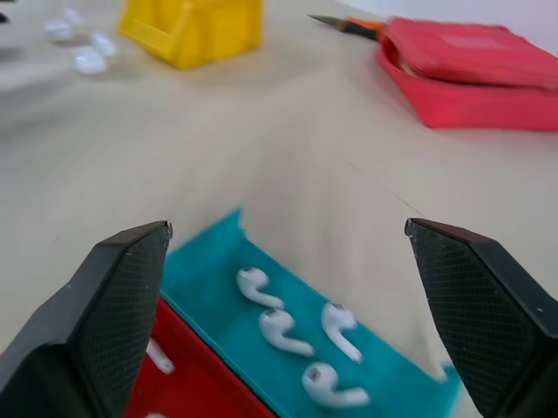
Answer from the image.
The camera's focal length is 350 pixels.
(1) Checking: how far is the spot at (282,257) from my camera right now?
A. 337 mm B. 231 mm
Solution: B.
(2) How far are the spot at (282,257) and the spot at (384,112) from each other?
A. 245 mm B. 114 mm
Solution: A.
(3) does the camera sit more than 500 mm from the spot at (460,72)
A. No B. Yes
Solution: A.
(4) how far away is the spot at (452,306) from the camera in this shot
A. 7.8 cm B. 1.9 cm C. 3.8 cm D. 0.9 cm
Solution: A.
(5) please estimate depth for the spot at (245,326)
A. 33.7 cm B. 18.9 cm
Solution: B.
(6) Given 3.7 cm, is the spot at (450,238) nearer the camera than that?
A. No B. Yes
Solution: A.
